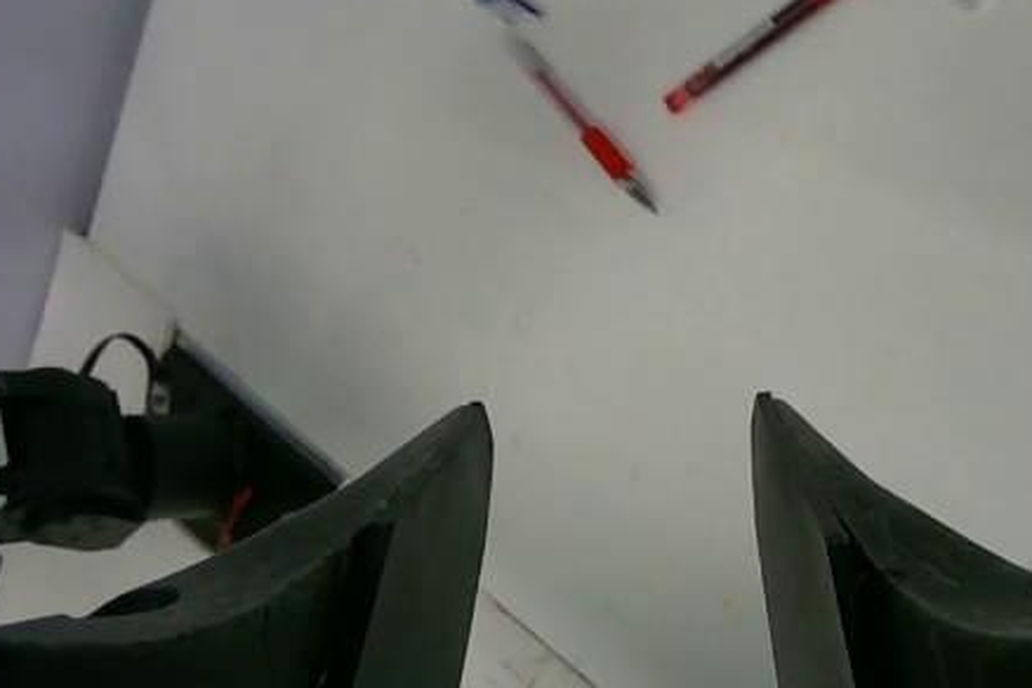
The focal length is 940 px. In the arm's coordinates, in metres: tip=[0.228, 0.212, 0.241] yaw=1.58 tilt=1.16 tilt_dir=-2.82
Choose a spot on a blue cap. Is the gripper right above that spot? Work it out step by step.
Blue cap: pixel (503, 1)
Where the gripper would land: (999, 441)
Gap right in the image ≈ -0.219 m
Gap up in the image ≈ 0.224 m
Image right, in the arm's axes = (cos(yaw), sin(yaw)) = (cos(1.58), sin(1.58)) = (-0.009, 1.000)
Image up, in the arm's axes = (-sin(yaw), cos(yaw)) = (-1.000, -0.009)
Move = gap right × image right + gap up × image up = -0.219 × (-0.009, 1.000) + 0.224 × (-1.000, -0.009) = (-0.222, -0.221) m
Goal = tip + move = (0.228, 0.212) + (-0.222, -0.221) = (0.006, -0.009) m
Distance to move = √((-0.222)² + (-0.221)²) = 0.313 m
Lined up (within 0.02 m)? 0.313 ≥ 0.02, so no
